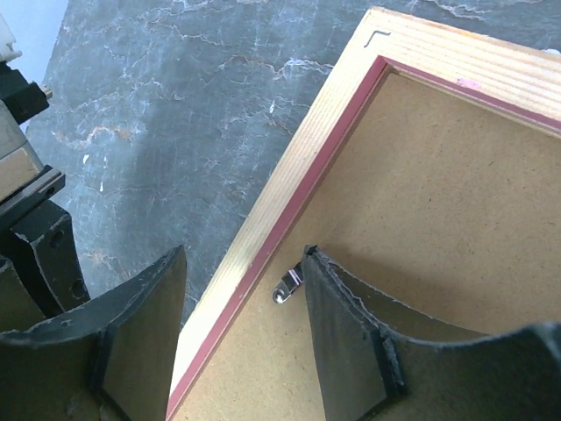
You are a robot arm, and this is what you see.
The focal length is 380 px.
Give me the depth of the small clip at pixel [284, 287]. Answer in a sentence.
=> The small clip at pixel [284, 287] is at a depth of 0.168 metres.
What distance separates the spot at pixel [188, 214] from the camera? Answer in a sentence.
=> The distance from the camera to the spot at pixel [188, 214] is 0.223 metres.
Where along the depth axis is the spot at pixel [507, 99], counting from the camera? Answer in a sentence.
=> The distance from the camera to the spot at pixel [507, 99] comes out to 0.125 metres.
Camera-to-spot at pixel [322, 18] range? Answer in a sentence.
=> The spot at pixel [322, 18] has a depth from the camera of 0.182 metres.
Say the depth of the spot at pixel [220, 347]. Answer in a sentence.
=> The image puts the spot at pixel [220, 347] at a depth of 0.185 metres.
